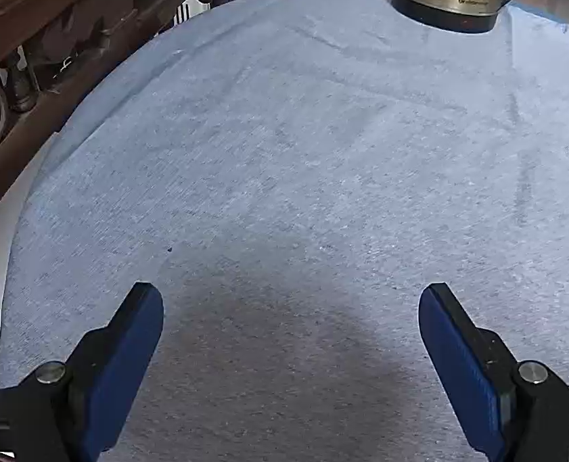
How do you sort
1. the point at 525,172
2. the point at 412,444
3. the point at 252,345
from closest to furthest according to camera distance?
the point at 412,444 → the point at 252,345 → the point at 525,172

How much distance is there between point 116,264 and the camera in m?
0.238

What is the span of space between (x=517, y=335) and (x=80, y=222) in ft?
0.924

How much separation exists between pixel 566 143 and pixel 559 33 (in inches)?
12.59

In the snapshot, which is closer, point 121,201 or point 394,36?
point 121,201

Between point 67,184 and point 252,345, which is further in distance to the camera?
point 67,184

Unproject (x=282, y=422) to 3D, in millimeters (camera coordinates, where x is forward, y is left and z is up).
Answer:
(183, 1, -91)

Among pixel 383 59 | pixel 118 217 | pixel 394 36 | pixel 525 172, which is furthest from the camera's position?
pixel 394 36

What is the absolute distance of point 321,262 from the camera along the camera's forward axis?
24.0cm

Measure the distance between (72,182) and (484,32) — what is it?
0.509m

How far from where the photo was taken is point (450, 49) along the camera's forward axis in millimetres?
416

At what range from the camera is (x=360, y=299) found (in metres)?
0.225

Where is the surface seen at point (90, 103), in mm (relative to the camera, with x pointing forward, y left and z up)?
(346, 182, 115)

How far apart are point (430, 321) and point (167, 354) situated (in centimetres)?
14.4

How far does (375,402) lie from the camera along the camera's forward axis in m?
0.188

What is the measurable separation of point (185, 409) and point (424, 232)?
174mm

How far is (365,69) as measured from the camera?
379 mm

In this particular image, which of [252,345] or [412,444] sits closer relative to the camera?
[412,444]

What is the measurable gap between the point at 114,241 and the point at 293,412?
0.150 meters

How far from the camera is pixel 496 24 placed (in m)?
0.476

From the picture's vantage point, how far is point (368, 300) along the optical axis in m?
0.224

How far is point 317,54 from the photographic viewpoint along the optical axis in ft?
1.300

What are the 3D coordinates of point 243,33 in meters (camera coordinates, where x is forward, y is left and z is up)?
(0.431, 0.048, 0.222)
